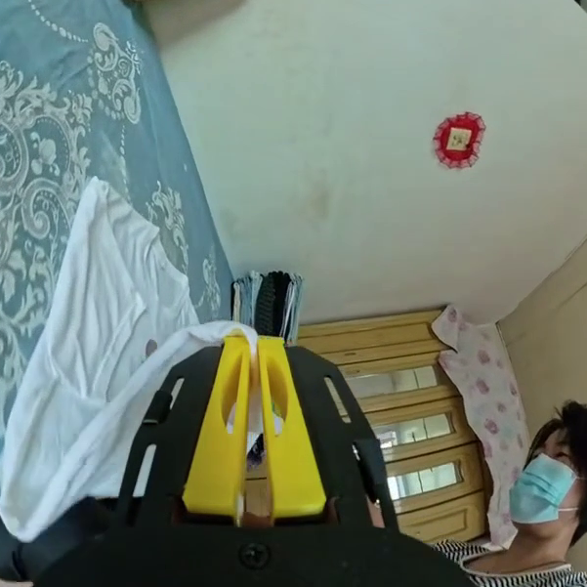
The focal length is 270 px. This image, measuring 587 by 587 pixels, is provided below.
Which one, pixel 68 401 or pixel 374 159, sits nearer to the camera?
pixel 68 401

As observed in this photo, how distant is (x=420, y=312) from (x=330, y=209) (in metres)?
1.46

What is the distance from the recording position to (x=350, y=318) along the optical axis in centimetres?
228.5

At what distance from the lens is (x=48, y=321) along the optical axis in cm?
20.7

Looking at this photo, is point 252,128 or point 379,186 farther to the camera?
point 379,186

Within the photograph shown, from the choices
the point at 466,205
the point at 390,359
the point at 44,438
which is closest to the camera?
the point at 44,438

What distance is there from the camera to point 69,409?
20.4 cm

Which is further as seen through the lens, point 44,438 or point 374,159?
point 374,159

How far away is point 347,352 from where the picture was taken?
208.3 centimetres

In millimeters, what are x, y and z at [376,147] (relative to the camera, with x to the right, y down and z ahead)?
(346, -598, 1044)

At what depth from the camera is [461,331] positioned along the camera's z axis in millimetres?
2140

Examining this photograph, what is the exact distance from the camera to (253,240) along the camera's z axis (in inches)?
54.97

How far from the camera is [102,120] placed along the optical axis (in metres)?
0.35

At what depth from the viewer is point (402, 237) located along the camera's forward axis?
1.52 meters

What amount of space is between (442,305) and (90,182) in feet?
8.31

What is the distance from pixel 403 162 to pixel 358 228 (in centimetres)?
41.8

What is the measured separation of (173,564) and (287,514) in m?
0.03

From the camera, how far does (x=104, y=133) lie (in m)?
0.36

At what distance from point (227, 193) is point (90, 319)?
3.148ft

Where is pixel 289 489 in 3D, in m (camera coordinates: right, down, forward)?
(0.000, 0.048, 0.057)

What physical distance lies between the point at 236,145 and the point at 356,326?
64.80 inches

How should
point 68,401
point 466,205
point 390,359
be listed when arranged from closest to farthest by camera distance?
1. point 68,401
2. point 466,205
3. point 390,359

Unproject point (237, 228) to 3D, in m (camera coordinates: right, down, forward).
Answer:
(-0.260, -0.320, 1.303)
